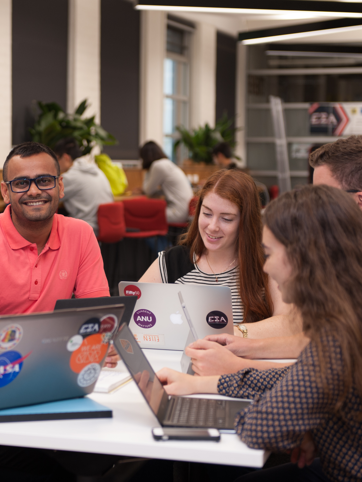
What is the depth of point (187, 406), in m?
1.543
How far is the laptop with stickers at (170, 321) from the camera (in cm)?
203.1
